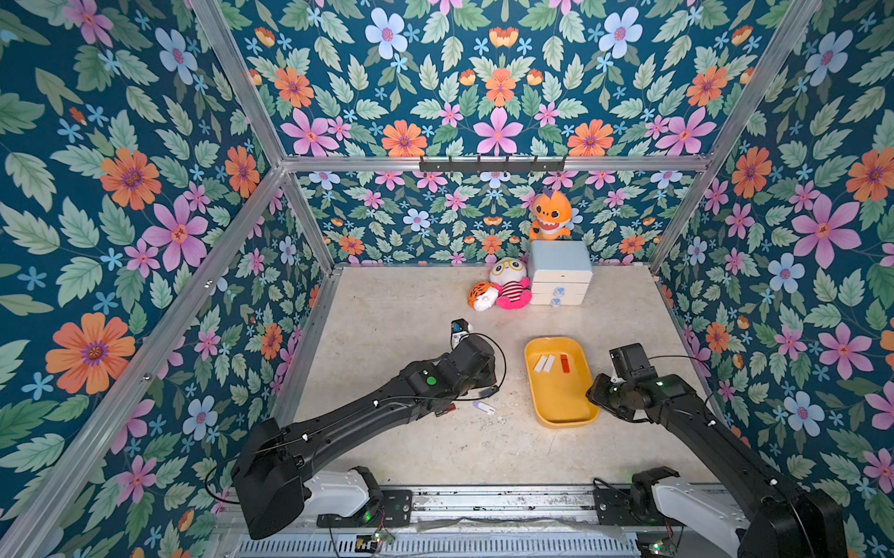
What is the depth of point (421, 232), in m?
1.162
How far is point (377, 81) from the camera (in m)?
0.802
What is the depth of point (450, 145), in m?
0.932
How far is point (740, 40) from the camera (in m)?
0.746
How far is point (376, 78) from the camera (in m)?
0.799
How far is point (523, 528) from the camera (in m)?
0.731
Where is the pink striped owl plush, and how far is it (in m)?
(508, 275), 1.111 m
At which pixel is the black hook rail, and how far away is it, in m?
(478, 166), 0.938 m
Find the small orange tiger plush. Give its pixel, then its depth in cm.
(482, 295), 105.7 cm
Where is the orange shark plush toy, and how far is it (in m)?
(551, 214), 0.983 m
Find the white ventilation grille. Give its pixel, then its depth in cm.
(240, 546), 71.3 cm
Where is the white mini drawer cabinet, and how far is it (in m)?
(561, 270), 1.006 m
